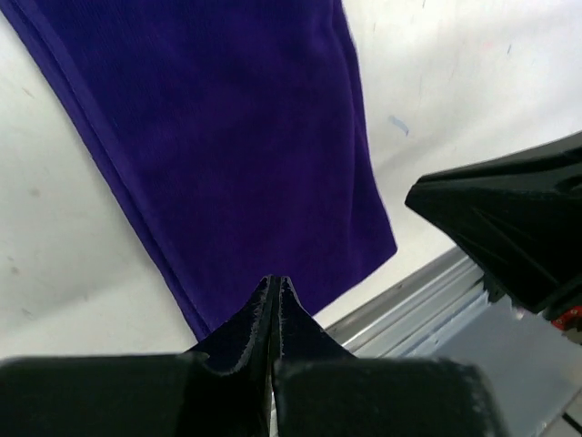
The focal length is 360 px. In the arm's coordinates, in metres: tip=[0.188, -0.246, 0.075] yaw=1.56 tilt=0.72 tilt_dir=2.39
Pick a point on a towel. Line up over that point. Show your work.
Towel: pixel (228, 137)
Where the gripper would land: (226, 234)
Error right in the image ≈ 0.004 m
Error up in the image ≈ 0.053 m
Image right, in the arm's axes = (cos(yaw), sin(yaw)) = (cos(1.56), sin(1.56)) = (0.011, 1.000)
Image up, in the arm's axes = (-sin(yaw), cos(yaw)) = (-1.000, 0.011)
Move = error right × image right + error up × image up = 0.004 × (0.011, 1.000) + 0.053 × (-1.000, 0.011) = (-0.053, 0.005) m
New position = tip + move = (0.188, -0.246) + (-0.053, 0.005) = (0.135, -0.241) m
Length of the move = √((-0.053)² + 0.005²) = 0.053 m
Lined up already (within 0.02 m)? 0.053 ≥ 0.02, so no
